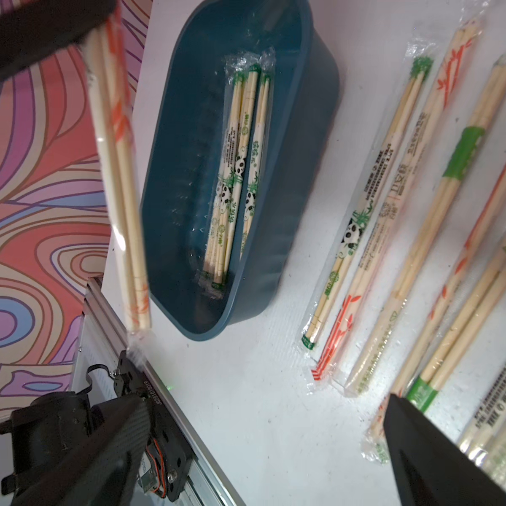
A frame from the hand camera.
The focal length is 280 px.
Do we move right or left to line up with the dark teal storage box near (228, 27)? Left
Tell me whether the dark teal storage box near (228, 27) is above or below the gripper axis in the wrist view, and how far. Up 141 millimetres
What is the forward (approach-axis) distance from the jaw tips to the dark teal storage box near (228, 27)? Around 237 millimetres
